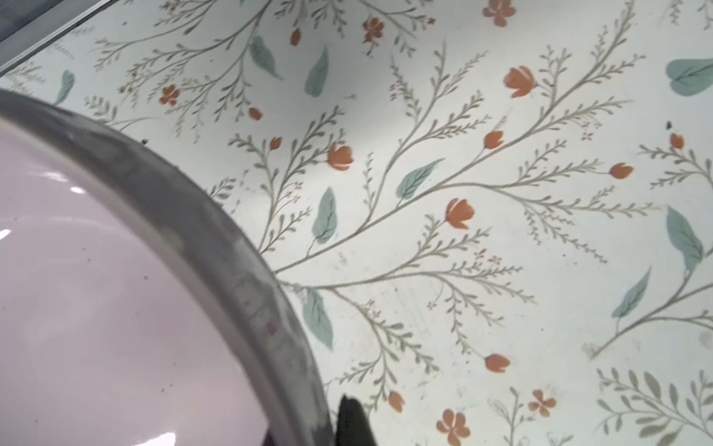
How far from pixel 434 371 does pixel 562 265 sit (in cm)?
8.4

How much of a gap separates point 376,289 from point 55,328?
6.45 inches

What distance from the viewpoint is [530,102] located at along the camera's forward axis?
23.4 cm

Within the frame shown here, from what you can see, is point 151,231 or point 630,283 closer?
point 151,231

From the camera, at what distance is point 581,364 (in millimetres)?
230

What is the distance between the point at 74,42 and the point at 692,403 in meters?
0.423

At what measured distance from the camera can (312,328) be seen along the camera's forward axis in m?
0.256

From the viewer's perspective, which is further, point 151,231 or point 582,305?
point 582,305

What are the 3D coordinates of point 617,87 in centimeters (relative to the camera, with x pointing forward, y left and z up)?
(22.6, -13.2, 6.6)

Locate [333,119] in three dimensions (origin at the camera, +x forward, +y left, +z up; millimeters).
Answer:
(254, 15, 59)

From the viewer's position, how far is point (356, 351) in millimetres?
252

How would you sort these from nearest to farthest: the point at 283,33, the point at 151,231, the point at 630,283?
the point at 151,231 < the point at 630,283 < the point at 283,33

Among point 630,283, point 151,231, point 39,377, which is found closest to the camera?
point 151,231

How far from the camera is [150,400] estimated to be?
0.123m

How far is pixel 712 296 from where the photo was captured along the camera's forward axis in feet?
0.720

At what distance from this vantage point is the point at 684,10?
22.1 centimetres

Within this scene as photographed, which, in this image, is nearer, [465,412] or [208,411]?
[208,411]

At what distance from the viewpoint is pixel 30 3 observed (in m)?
0.309

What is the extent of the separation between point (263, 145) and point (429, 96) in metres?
0.105

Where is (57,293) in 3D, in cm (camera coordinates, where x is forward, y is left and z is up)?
(11.1, 8.1, -1.8)

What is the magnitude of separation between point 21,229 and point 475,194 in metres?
0.203

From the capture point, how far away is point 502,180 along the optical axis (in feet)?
0.776

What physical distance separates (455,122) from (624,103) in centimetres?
8.3
